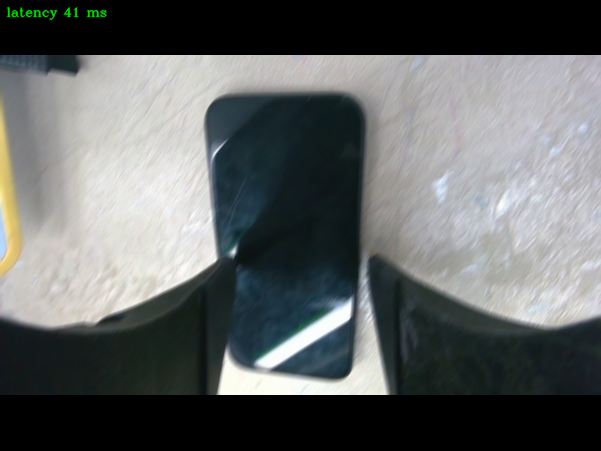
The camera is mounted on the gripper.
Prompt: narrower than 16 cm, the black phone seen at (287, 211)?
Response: yes

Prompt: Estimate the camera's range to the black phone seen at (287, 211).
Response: 14 cm

